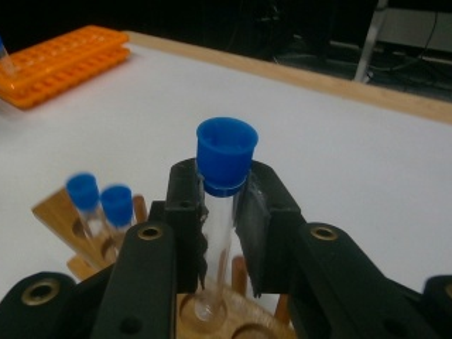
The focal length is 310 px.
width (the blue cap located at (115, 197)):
1.4 centimetres
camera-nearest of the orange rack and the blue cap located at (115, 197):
the blue cap
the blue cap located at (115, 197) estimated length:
2.2 centimetres
